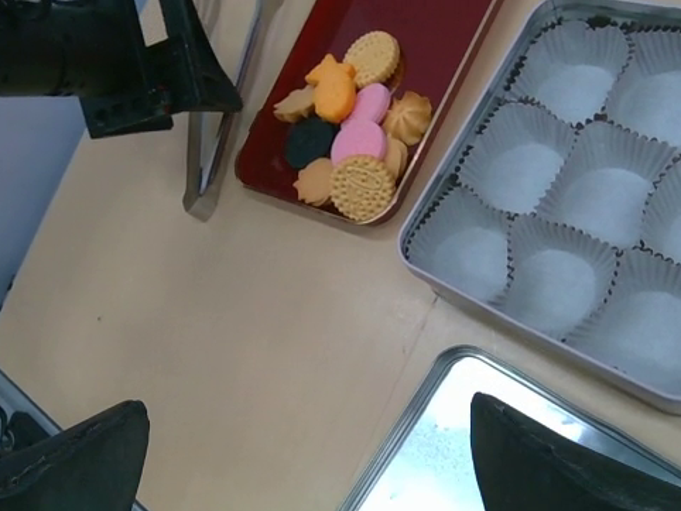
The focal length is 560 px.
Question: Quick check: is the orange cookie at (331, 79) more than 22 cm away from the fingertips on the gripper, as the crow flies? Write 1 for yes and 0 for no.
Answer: 1

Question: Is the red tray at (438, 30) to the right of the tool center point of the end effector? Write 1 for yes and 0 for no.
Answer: 1

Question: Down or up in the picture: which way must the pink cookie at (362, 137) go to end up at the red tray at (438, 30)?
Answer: Up.

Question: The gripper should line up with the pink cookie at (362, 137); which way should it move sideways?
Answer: Right.

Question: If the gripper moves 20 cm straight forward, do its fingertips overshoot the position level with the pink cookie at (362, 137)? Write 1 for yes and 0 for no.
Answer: 0

